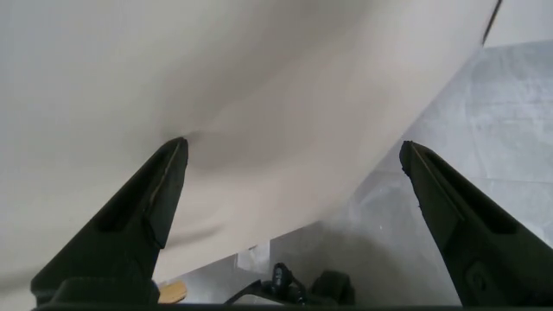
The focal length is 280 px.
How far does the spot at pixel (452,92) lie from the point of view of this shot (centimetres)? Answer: 57.4cm.
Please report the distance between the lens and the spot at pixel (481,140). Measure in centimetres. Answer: 54.7cm.
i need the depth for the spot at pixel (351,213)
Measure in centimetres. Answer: 66.5cm.
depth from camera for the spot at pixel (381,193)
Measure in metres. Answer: 0.633m.
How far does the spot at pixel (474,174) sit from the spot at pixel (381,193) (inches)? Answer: 7.1in.
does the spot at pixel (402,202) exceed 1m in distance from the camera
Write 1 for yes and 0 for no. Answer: 0
